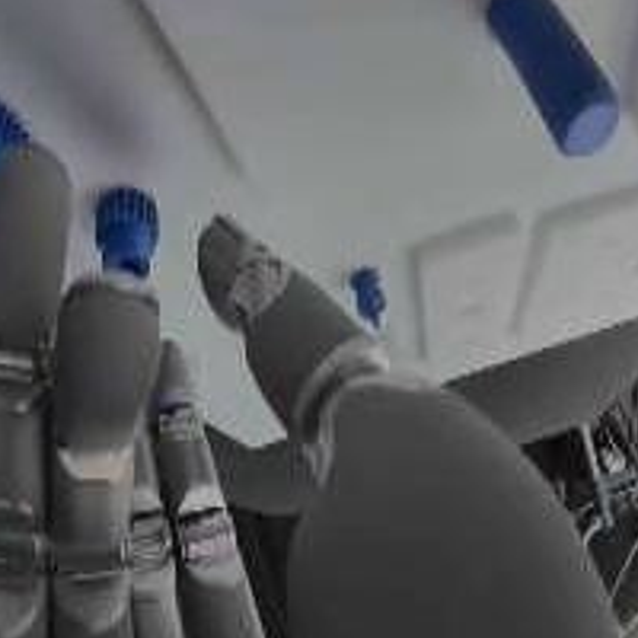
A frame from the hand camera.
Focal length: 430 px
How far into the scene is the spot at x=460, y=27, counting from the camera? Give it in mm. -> Somewhere near 109 millimeters.
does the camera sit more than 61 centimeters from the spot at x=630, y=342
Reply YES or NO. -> NO
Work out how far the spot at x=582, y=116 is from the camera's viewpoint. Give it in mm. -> About 77 millimeters from the camera.
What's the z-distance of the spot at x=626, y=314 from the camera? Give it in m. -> Roughly 0.293 meters from the viewpoint.
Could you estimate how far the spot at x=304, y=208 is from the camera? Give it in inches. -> It's 6.2 inches away.
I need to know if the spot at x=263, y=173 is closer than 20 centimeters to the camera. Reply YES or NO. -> YES
